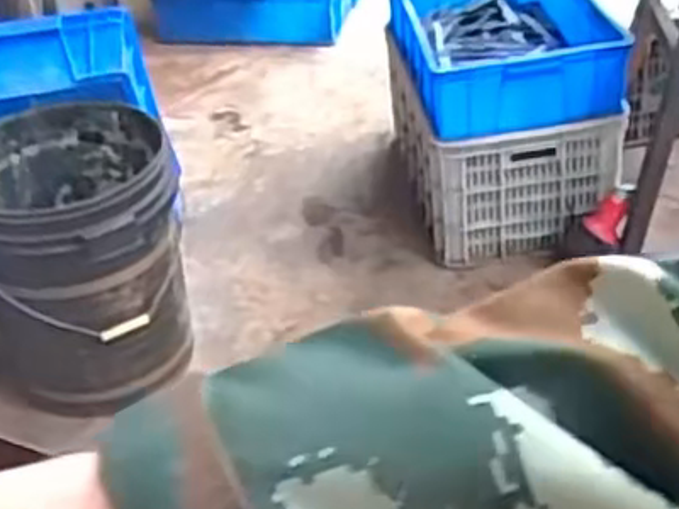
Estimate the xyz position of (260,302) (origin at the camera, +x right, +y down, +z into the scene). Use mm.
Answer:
(-158, 97, 2166)

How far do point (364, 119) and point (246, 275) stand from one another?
27.47 inches

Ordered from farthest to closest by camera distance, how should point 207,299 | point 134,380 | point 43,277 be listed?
point 207,299, point 134,380, point 43,277

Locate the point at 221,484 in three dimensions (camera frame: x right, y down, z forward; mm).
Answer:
(-32, 62, 290)

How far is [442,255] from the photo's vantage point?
214.9 cm

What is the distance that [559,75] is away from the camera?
1.927 metres

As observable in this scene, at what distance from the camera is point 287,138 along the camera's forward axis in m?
2.703

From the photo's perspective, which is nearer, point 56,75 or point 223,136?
point 56,75

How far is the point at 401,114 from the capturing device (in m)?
2.443

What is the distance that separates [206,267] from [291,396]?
2.002 m

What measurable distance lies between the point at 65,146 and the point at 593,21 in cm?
117.5

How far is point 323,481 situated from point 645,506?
83 millimetres

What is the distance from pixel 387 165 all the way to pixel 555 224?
21.08 inches

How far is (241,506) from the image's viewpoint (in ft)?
0.945

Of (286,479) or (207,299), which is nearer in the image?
(286,479)

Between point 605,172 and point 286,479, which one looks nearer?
point 286,479

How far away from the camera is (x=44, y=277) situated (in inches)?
66.68

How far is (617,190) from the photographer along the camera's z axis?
207.5 centimetres

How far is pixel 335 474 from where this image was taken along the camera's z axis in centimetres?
28.7

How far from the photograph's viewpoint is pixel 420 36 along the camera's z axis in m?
2.232

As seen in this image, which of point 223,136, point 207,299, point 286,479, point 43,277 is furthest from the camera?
point 223,136

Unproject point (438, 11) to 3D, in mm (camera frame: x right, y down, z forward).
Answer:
(213, -524, 2314)

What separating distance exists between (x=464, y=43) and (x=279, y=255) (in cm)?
59.1
